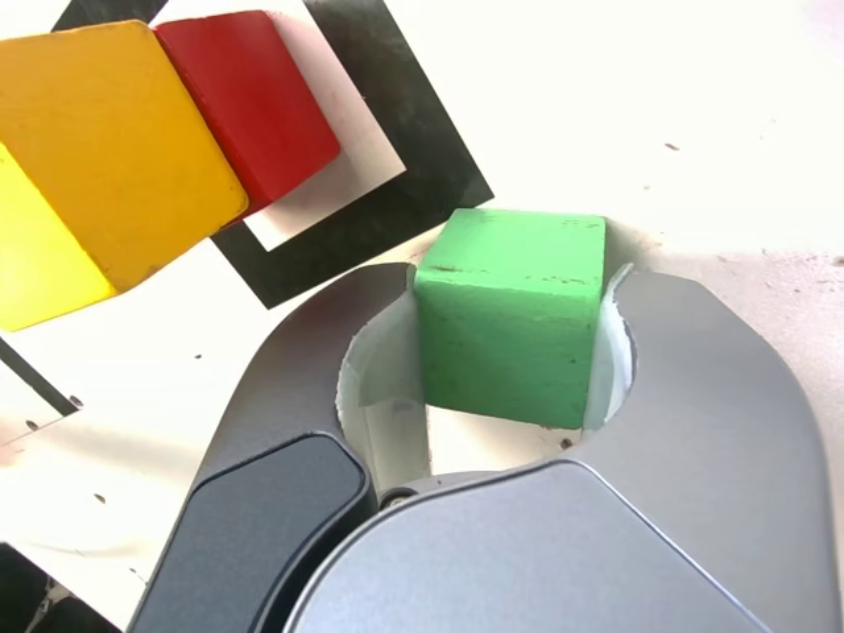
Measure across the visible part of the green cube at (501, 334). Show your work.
Physical size ≈ 5.4 cm
Edges: (489, 415), (520, 211)
Size in the image = √((520 - 489)² + (415 - 211)²) = 206 px
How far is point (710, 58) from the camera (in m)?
0.11
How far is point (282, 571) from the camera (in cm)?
5.8
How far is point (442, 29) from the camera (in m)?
0.12
